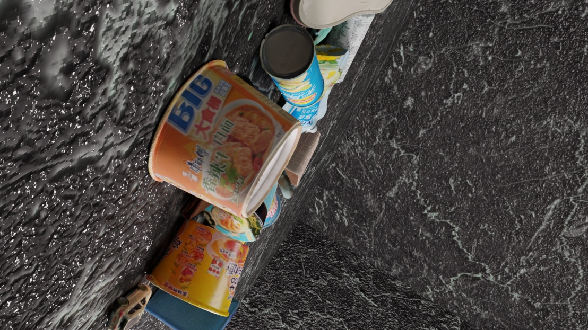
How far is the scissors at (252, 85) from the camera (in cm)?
63.6
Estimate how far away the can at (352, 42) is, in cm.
85.7
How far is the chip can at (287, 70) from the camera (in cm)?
69.8
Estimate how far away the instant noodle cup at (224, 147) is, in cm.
52.7
